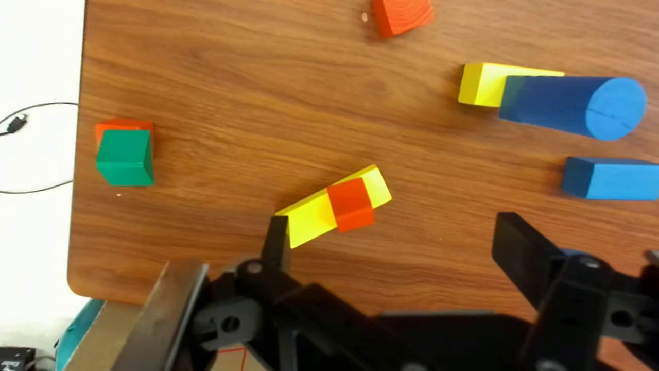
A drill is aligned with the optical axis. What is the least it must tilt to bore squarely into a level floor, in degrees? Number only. 18
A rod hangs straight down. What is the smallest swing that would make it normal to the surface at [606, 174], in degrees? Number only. 2
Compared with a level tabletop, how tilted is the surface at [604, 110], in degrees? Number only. 2
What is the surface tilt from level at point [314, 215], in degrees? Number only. 4
